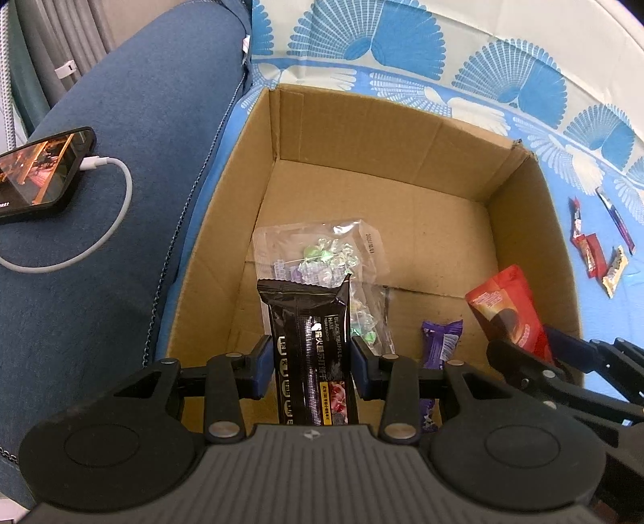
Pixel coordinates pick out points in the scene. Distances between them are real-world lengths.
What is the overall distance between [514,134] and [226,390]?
0.589m

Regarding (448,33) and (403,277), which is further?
(448,33)

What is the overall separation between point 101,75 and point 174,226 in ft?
0.666

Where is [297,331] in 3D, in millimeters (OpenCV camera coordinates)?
(-8, 30, 143)

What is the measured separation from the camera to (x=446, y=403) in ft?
0.259

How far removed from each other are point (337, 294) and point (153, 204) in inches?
6.84

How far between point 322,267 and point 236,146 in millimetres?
124

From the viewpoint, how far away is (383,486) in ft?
0.140

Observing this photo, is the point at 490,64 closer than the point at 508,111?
Yes

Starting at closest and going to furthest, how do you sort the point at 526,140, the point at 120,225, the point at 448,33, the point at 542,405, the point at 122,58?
the point at 542,405
the point at 120,225
the point at 122,58
the point at 448,33
the point at 526,140

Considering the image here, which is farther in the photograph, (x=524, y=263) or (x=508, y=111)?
(x=508, y=111)

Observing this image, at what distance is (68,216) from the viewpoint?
14.8 cm

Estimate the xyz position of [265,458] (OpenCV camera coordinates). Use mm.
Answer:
(-10, 37, 50)

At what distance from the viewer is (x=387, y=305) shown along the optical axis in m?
0.261

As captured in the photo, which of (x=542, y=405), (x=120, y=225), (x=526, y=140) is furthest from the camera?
(x=526, y=140)

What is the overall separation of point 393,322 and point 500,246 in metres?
0.154

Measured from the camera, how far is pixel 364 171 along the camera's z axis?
31.7cm

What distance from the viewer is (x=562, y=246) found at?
7.52 inches

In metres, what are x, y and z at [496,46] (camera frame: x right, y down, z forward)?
(0.312, -0.383, 0.335)

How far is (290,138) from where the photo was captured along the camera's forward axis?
0.950 feet

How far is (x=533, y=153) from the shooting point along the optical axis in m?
0.231

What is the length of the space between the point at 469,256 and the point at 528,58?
430mm

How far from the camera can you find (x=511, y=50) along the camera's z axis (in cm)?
33.2
